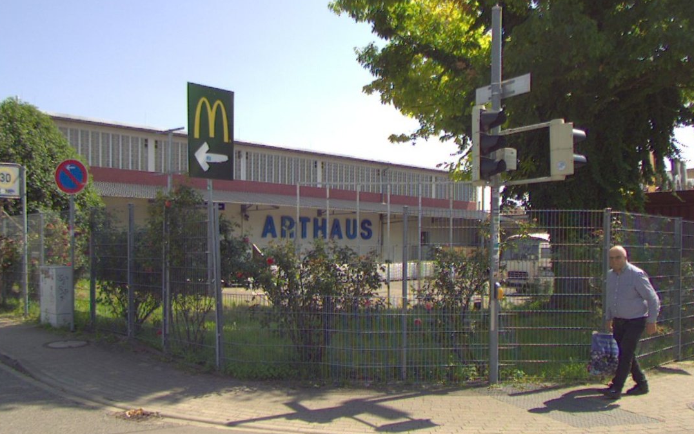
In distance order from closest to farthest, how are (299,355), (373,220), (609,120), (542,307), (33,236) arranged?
(299,355), (33,236), (609,120), (542,307), (373,220)

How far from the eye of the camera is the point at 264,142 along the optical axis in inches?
1566

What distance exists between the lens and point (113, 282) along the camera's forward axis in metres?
10.5

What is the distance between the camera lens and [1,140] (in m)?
16.1

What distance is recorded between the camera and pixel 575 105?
13346 millimetres

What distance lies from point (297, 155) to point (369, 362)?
116 ft

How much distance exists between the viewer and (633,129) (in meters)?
14.7

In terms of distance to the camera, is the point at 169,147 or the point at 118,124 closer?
the point at 169,147

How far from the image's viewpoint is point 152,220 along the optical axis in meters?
9.09

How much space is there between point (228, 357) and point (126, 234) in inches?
122

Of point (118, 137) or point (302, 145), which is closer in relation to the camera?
point (118, 137)

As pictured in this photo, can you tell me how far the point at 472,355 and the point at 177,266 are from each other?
4235 mm

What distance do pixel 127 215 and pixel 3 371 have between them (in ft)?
9.93

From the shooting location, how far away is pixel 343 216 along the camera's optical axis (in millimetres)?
45607

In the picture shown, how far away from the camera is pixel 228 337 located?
992 centimetres

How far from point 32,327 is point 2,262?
3603 millimetres

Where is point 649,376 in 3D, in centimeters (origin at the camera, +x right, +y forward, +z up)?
(339, 763, -176)

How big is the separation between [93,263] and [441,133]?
9387 mm

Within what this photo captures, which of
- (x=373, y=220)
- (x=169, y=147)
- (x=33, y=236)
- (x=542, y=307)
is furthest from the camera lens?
(x=373, y=220)

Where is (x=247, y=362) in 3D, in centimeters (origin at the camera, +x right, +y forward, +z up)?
(-125, 782, -174)

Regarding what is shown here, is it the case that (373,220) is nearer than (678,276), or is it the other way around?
(678,276)

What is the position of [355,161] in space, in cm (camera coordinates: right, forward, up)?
(48, 4668, 378)

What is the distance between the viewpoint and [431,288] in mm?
8538
